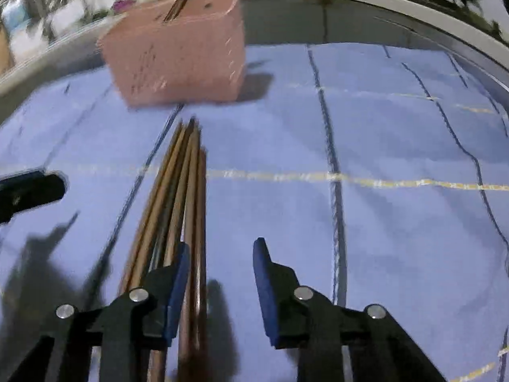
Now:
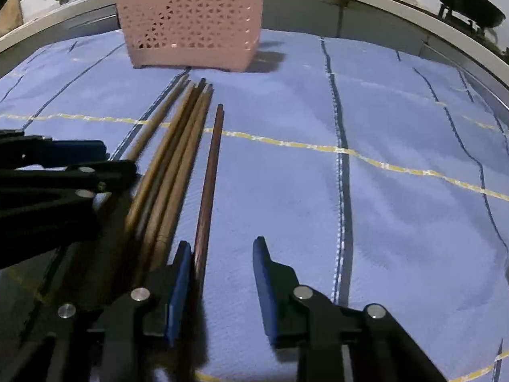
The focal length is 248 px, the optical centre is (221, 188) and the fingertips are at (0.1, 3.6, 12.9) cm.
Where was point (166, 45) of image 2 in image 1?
[156, 85]
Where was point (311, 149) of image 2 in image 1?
[304, 180]
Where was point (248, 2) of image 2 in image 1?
[228, 34]
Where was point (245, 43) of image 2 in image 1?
[231, 75]
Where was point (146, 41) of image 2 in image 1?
[136, 82]
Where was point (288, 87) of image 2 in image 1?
[278, 114]
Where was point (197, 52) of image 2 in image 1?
[187, 89]
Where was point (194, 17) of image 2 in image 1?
[178, 55]
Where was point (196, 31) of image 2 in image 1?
[182, 69]
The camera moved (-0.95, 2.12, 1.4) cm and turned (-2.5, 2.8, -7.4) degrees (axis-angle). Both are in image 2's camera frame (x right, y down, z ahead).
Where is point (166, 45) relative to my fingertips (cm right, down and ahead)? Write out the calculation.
Same point in image 1: (156, 85)
Lens distortion: too large to triangulate
Depth by eye: about 24.4 cm
Right of the camera: about -6.3 cm
Down from the camera: about -16.4 cm
From the fingertips = (right, down, depth) - fingertips = (-6.3, -16.4, 24.4) - (0.1, 3.6, 12.9) = (-6.4, -20.0, 11.5) cm
If I closed now, would that point be between the fingertips? no
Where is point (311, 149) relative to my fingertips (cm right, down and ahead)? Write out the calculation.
Same point in image 1: (304, 180)
Lens distortion: too large to triangulate
Depth by eye: about 16.8 cm
Right of the camera: about 6.5 cm
Down from the camera: about -2.8 cm
From the fingertips = (right, down, depth) - fingertips = (6.5, -2.8, 16.8) - (0.1, 3.6, 12.9) = (6.4, -6.4, 3.9) cm
If I closed now, would that point be between the fingertips? no
